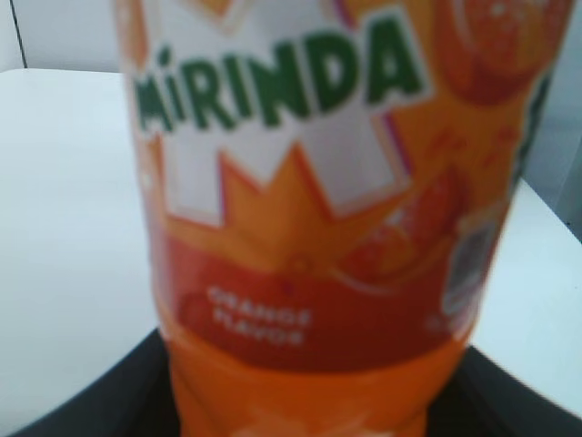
**Question:** What's the z-distance of the surface at x=530, y=210 from the camera?
**Answer:** Roughly 38 cm.

**Question:** What's the z-distance of the surface at x=22, y=204 from the camera?
**Answer:** Roughly 32 cm.

**Question:** What's the z-distance of the surface at x=103, y=82 from the camera?
**Answer:** Roughly 61 cm.

**Question:** What's the z-distance of the surface at x=556, y=369 from the camera?
**Answer:** Roughly 23 cm.

**Question:** What's the z-distance of the surface at x=137, y=195 from the camera?
**Answer:** Roughly 35 cm.

**Question:** What's the z-distance of the surface at x=79, y=363 from the camera?
**Answer:** Roughly 21 cm.

**Question:** what is distance between the surface at x=79, y=363 and the surface at x=22, y=204
**Answer:** Somewhere around 17 cm.

